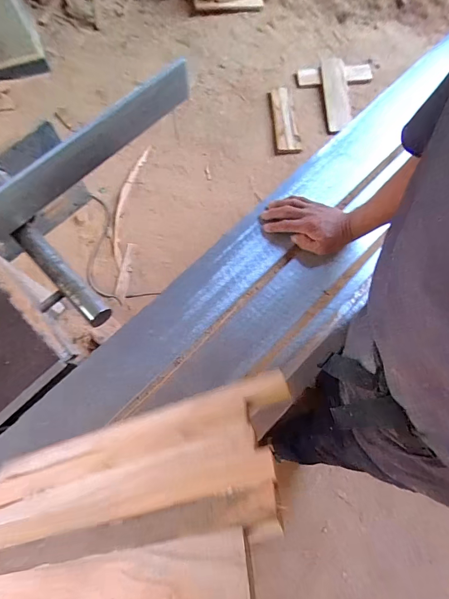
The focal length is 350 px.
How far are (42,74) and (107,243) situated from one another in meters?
0.998

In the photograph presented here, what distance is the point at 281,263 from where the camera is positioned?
0.678 m

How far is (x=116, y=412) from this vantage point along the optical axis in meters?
0.587

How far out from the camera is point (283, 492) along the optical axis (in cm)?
128.1

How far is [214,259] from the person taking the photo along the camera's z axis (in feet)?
2.201

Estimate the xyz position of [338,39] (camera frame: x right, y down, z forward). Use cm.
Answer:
(56.5, -128.7, 173.0)

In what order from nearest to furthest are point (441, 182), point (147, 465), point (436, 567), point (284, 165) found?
point (441, 182) → point (147, 465) → point (436, 567) → point (284, 165)

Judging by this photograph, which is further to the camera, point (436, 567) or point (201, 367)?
point (436, 567)

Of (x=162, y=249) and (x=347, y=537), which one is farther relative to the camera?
(x=162, y=249)

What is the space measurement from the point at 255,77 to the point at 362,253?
1.438 metres

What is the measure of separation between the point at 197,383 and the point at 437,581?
4.350ft

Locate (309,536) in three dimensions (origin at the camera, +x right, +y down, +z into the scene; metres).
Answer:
(0.308, 0.863, 1.271)

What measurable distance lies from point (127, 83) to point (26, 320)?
1695mm

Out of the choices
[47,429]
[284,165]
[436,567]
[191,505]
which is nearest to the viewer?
[191,505]

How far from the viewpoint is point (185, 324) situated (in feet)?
2.083

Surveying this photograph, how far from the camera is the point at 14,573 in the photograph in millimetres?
357

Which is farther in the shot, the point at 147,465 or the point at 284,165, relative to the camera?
the point at 284,165

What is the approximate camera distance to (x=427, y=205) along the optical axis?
28.2cm

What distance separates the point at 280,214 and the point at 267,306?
0.179 m

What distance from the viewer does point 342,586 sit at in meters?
1.233

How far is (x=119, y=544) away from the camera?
344 mm

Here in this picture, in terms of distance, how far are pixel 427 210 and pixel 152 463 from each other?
1.310 feet

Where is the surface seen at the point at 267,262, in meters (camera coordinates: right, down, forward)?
(0.084, -0.071, 0.672)
